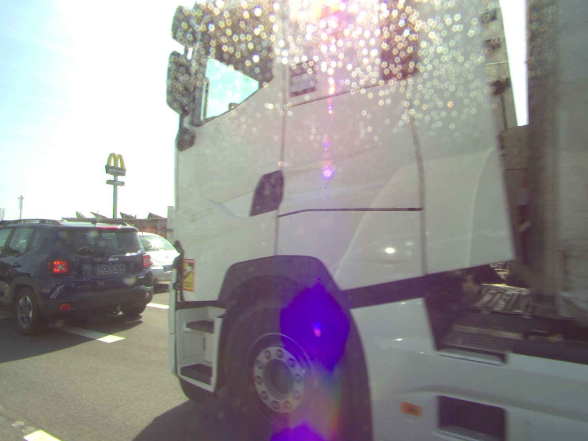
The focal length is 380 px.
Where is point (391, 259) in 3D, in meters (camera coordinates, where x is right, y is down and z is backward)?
(0.55, 0.21, -2.07)

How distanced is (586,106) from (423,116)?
719 millimetres

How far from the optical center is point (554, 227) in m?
1.62

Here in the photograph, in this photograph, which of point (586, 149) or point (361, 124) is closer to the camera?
point (586, 149)

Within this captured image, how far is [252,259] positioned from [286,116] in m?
0.95

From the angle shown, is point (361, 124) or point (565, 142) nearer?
point (565, 142)

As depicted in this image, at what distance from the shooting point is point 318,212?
235cm

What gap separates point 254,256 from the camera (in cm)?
259

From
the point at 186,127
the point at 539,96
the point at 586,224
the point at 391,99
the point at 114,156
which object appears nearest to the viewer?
the point at 586,224

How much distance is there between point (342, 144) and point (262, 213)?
0.74 meters

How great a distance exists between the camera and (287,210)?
2.48 metres

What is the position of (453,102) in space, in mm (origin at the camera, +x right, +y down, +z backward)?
(808, -573, -1863)

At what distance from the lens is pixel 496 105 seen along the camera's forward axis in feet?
5.74

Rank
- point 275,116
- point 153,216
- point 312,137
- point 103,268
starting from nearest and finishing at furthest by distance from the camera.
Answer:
point 312,137 → point 275,116 → point 103,268 → point 153,216

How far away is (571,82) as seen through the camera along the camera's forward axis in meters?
1.56

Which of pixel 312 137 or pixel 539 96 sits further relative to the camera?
pixel 312 137

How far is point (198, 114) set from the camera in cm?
308

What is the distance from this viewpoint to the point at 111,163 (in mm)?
56697

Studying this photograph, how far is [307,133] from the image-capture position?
2412 mm

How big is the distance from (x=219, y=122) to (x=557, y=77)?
2.12 m

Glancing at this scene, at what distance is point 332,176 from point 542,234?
116 cm

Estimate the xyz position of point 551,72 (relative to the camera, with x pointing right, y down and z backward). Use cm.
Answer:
(117, -65, -165)

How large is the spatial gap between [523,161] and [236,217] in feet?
6.42
